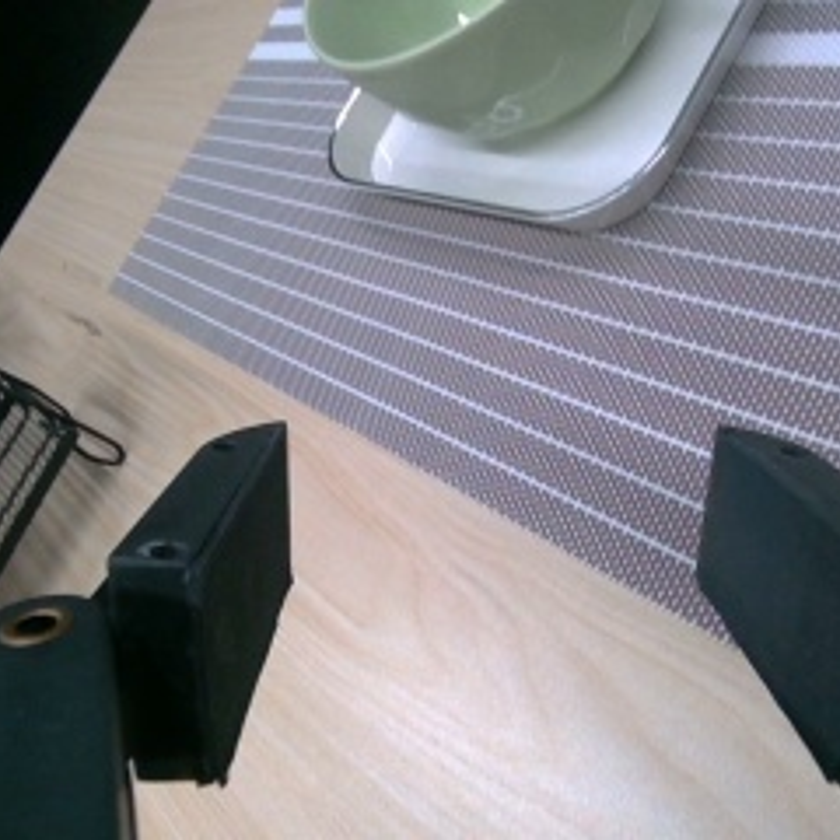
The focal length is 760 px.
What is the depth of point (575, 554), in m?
0.198
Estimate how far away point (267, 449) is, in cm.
9.3
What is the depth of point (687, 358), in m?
0.199
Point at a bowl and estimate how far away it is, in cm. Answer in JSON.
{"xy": [470, 54], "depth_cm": 20.4}
